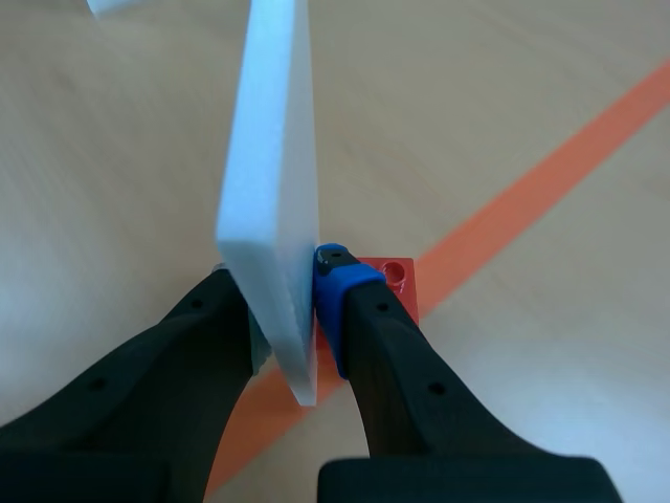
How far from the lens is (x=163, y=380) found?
68mm

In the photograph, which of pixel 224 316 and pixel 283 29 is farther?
pixel 224 316

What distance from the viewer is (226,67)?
250mm

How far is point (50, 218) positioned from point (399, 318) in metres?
0.183

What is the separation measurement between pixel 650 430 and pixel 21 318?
0.798 feet

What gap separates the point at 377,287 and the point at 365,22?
24.9 centimetres

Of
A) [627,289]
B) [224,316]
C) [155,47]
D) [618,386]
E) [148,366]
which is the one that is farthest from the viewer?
[155,47]

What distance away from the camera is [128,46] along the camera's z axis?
0.260m

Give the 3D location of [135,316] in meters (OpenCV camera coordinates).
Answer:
(-0.083, 0.027, 0.163)

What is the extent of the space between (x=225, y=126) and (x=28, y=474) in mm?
200

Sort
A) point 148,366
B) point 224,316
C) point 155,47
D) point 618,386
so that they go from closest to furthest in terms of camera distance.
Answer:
point 148,366 → point 224,316 → point 618,386 → point 155,47

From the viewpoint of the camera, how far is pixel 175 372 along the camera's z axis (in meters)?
0.072

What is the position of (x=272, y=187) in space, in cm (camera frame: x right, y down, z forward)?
(-0.9, -0.8, 5.6)

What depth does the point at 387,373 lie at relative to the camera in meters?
0.067

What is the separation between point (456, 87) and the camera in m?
0.245

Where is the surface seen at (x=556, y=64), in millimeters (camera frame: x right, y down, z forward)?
(139, -119, 261)

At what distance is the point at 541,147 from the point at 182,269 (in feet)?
0.635

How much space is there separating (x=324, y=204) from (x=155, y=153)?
3.69 inches

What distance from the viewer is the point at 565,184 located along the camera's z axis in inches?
8.14

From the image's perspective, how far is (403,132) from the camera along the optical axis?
22.4cm

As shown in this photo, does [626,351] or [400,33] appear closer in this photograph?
[626,351]

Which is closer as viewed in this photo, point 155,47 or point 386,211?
point 386,211

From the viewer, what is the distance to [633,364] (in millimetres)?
159
